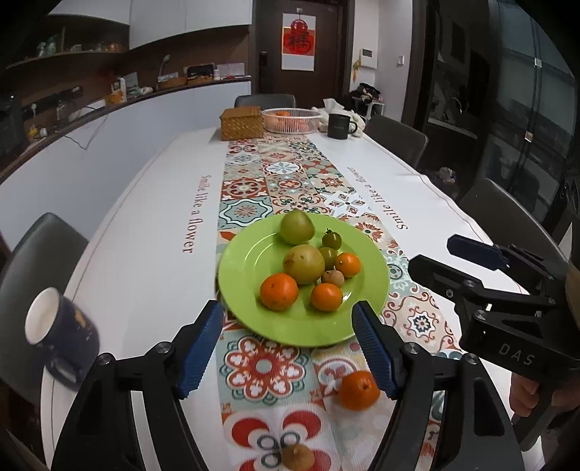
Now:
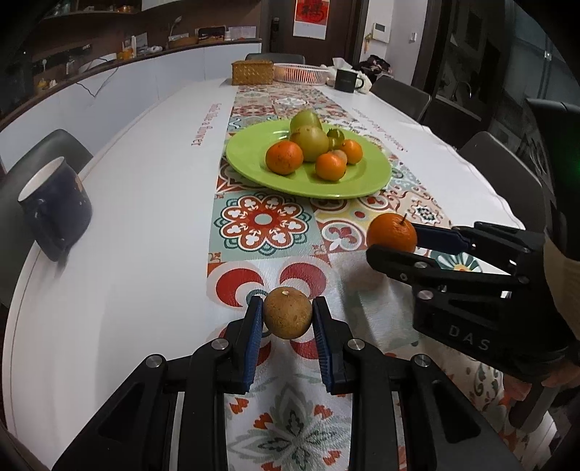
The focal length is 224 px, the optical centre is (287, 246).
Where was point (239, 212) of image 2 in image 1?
[241, 358]
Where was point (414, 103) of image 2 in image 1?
[411, 145]
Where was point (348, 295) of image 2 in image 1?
[339, 432]
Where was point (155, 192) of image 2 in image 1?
[156, 324]
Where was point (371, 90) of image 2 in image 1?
[364, 130]
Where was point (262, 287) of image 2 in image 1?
[269, 434]
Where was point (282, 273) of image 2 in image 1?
[285, 420]
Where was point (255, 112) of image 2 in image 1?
[246, 191]
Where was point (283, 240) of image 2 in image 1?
[283, 389]
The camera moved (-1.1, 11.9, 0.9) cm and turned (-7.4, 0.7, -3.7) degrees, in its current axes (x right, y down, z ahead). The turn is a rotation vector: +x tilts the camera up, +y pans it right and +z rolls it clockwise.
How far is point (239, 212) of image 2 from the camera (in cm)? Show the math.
In image 1: (241, 358)
Lens distortion: too large to triangulate
Depth by eye ≈ 21.2 cm
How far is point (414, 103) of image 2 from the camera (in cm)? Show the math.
In image 1: (411, 145)
Lens distortion: too large to triangulate
Depth by eye ≈ 60.7 cm
